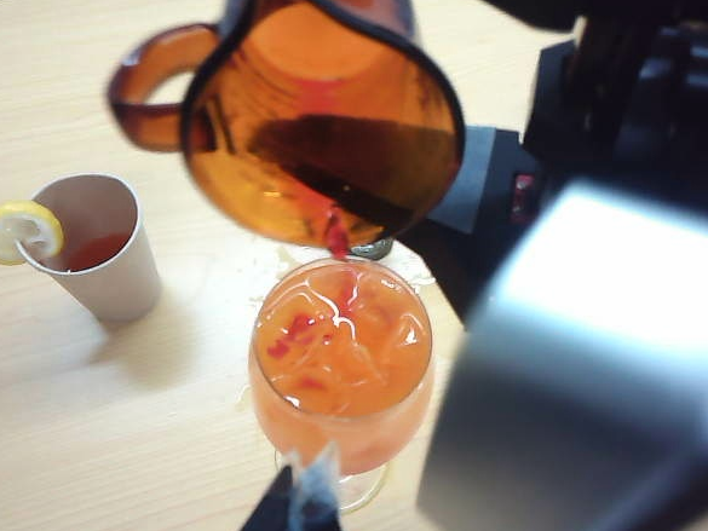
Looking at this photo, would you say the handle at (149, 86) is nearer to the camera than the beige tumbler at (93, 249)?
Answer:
Yep.
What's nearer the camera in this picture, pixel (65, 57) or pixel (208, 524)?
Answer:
Pixel (208, 524).
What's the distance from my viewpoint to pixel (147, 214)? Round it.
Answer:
46 cm.
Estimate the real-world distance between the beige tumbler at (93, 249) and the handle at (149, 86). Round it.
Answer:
30 cm.
